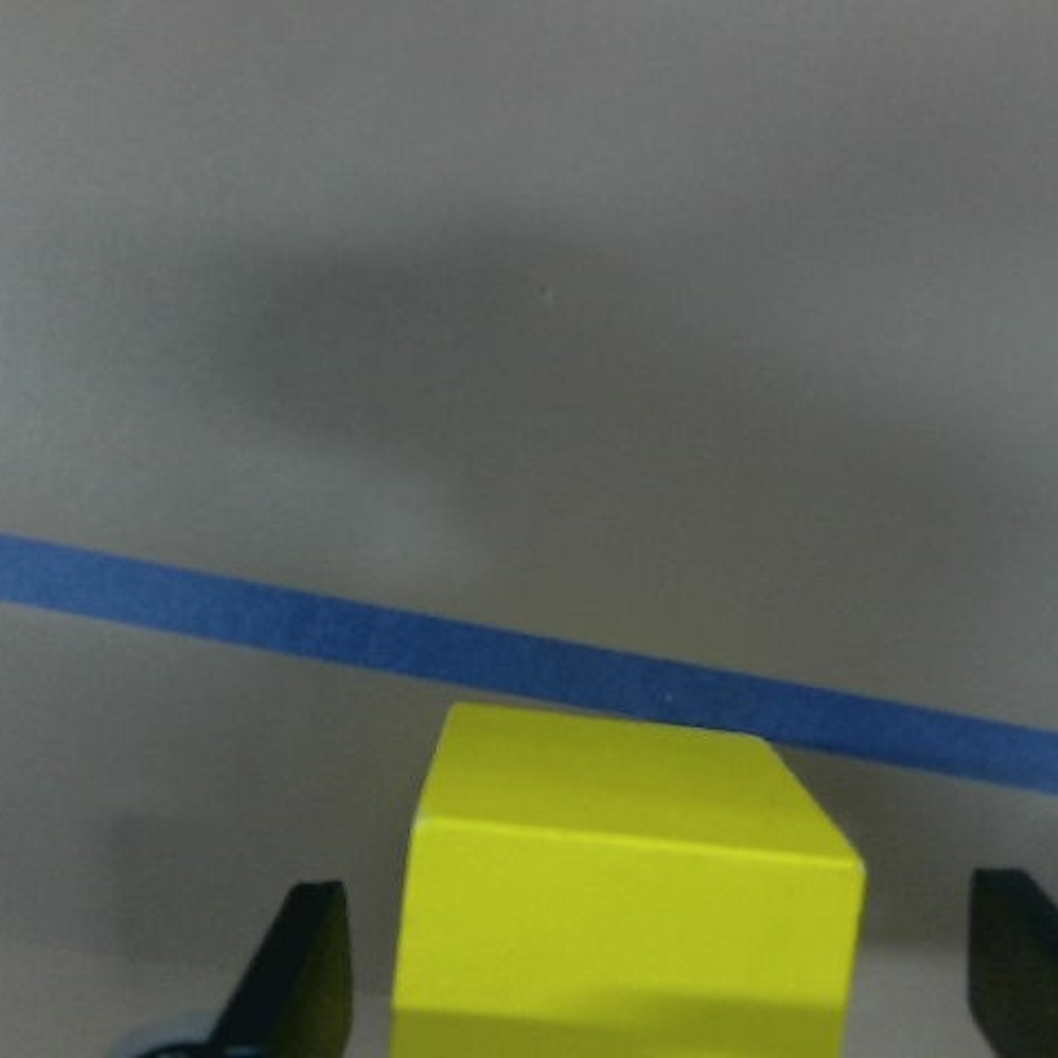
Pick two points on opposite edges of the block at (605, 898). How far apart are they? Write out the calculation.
True size ≈ 4.8 cm
Endpoints: (406, 877), (855, 925)
Size in pixels = sqrt((855 - 406)^2 + (925 - 877)^2) = 452 px
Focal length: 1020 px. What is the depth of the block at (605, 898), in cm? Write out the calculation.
Depth = focal length * true size / size in pixels = 1020 * 4.8 / 452 = 10.8 cm
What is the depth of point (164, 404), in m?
0.16
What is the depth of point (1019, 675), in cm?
16.7
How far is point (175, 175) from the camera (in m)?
0.16
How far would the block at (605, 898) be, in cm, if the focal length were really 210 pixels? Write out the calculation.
Depth = focal length * true size / size in pixels = 210 * 4.8 / 452 = 2.2 cm
